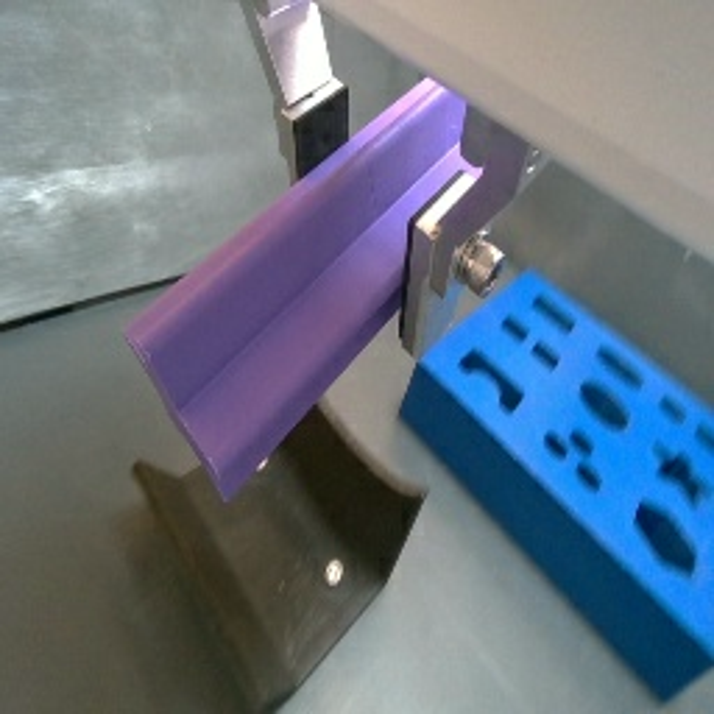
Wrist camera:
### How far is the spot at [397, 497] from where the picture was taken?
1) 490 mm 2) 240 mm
2

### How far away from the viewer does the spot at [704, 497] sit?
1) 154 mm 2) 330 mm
2

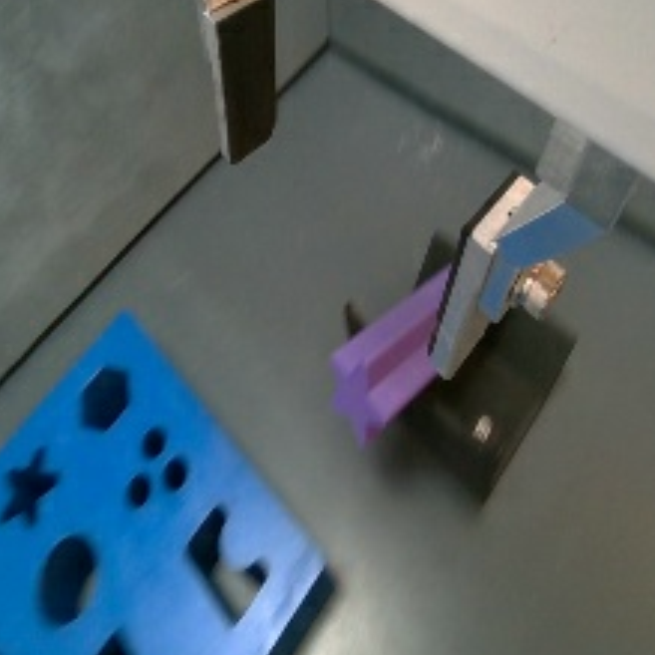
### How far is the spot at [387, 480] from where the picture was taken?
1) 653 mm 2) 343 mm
2

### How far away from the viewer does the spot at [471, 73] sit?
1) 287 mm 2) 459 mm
2

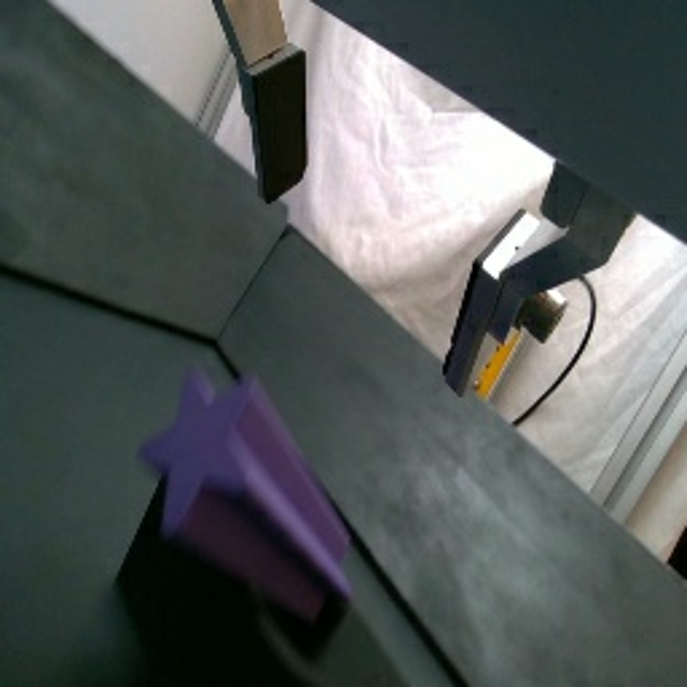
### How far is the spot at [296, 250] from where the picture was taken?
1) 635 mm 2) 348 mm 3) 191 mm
1

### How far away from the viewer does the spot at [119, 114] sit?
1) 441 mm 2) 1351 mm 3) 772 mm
1

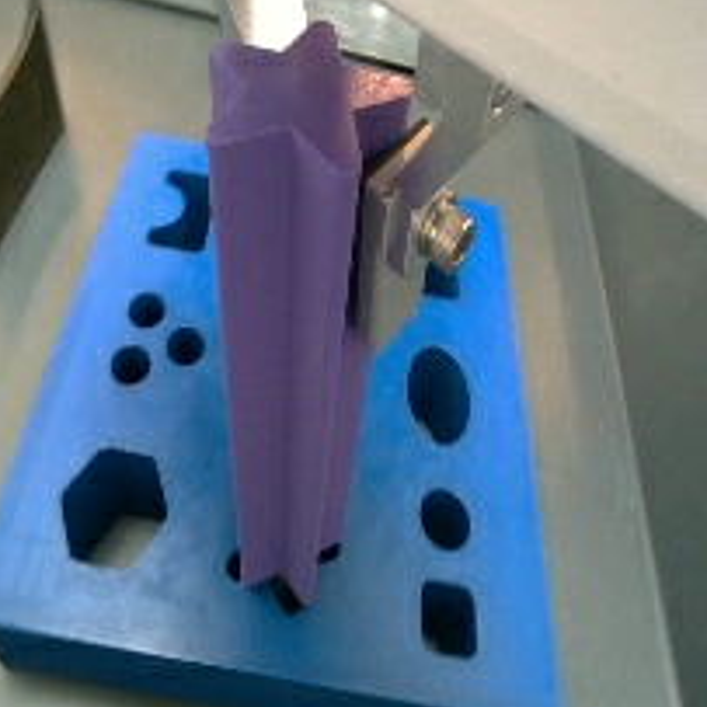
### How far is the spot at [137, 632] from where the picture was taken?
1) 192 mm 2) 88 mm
1

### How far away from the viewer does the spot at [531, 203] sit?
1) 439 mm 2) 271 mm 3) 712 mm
1

